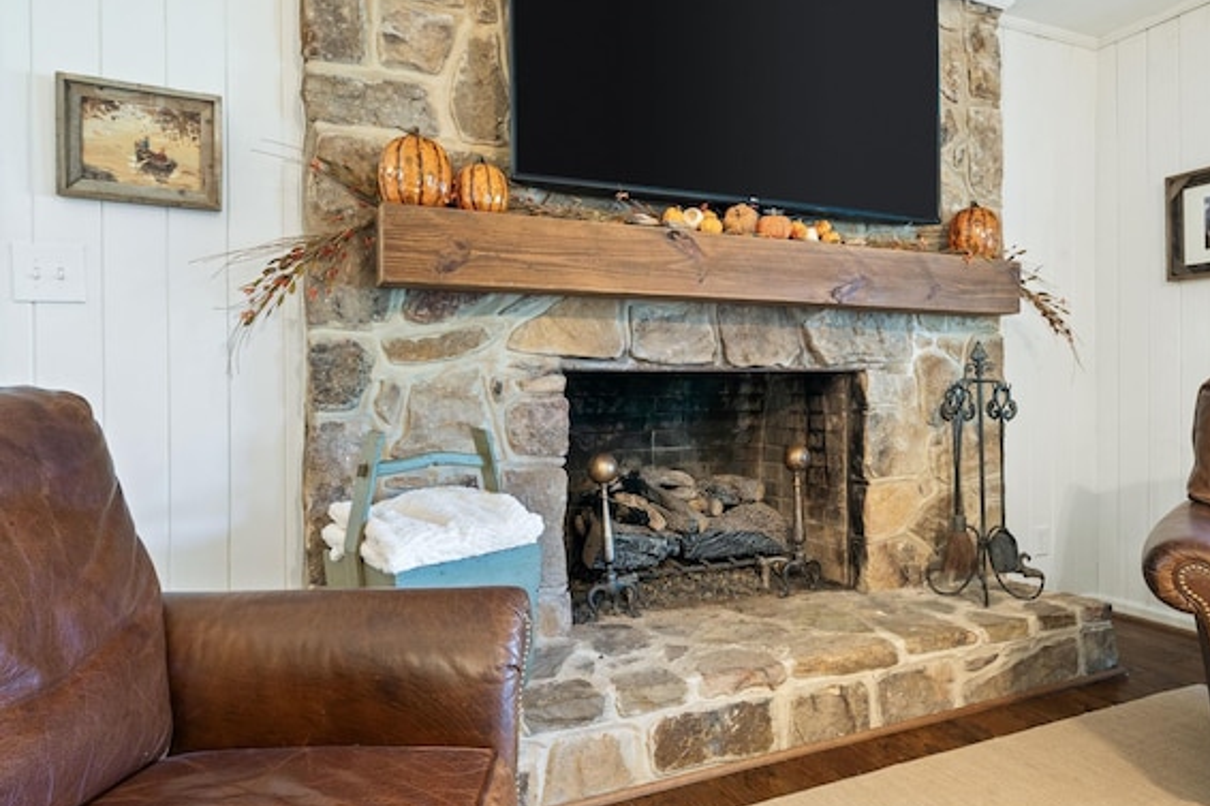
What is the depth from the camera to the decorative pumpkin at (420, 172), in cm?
194.7
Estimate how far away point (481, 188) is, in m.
2.024
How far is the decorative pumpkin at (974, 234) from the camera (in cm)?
277.9
